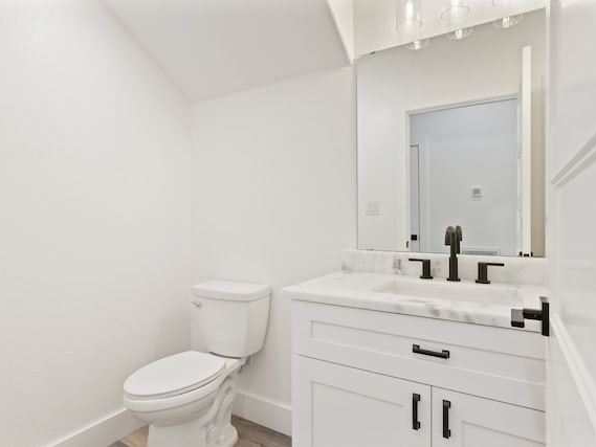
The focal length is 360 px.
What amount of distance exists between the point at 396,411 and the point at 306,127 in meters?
1.35

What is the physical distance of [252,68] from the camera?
1966mm

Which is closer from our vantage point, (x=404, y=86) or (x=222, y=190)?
(x=404, y=86)

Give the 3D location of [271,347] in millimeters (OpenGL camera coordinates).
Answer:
(-147, -686, -2019)

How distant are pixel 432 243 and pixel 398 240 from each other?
5.8 inches

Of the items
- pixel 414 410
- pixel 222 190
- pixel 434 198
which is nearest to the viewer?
pixel 414 410

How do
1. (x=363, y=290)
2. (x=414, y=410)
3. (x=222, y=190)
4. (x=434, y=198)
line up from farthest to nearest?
(x=222, y=190)
(x=434, y=198)
(x=363, y=290)
(x=414, y=410)

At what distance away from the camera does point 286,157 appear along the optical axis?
1967 millimetres

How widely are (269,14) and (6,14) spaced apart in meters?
1.11

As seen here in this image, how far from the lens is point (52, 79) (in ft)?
5.38

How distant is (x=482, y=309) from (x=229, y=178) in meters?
1.56

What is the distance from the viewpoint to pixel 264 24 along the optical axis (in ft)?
5.71

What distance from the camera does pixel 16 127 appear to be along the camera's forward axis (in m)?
1.52

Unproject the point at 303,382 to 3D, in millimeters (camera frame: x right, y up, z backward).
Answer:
(18, -580, -1330)

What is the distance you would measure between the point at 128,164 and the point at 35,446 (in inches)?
54.9

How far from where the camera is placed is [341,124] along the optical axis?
1.80 m

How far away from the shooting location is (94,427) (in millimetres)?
1784

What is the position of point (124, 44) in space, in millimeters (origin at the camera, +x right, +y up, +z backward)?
(-950, 978, -1952)

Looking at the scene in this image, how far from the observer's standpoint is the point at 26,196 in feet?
5.10

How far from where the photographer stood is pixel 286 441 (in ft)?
6.19

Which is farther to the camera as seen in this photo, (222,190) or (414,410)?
(222,190)

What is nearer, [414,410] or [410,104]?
[414,410]

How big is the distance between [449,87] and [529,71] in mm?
283
